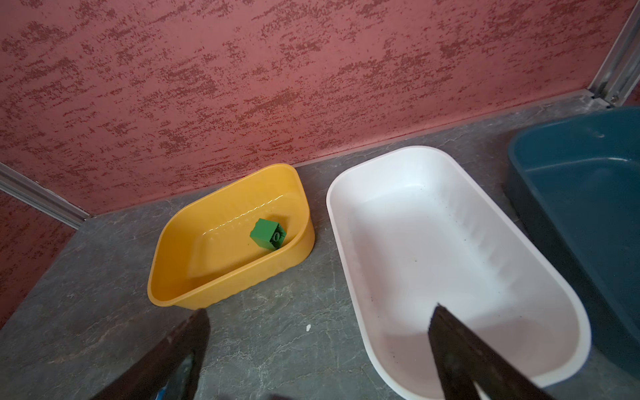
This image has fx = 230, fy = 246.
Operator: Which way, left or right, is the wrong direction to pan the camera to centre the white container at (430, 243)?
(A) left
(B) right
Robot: A
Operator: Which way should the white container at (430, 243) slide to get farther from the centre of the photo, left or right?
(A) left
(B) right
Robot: B
